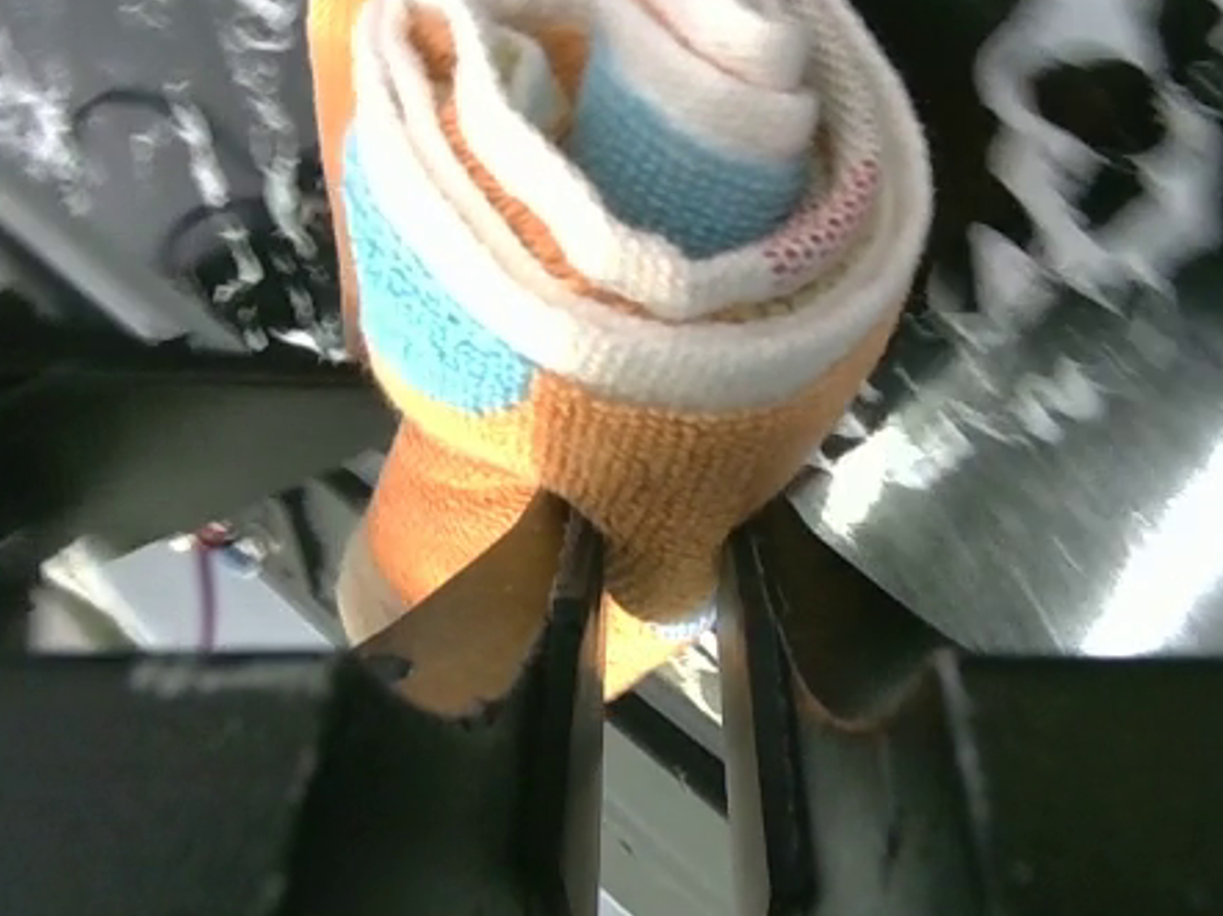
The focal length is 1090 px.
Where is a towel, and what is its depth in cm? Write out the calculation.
Location: (626, 161)
Edges: (344, 254), (928, 199)
Span in pixels = sqrt((928 - 344)^2 + (254 - 199)^2) = 587 px
Real span ≈ 6.0 cm
Depth = focal length * real span / span in pixels = 1090 * 6.0 / 587 = 11.1 cm
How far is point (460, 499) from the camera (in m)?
0.132
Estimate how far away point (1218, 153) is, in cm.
10.6
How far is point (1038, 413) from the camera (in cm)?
13.9
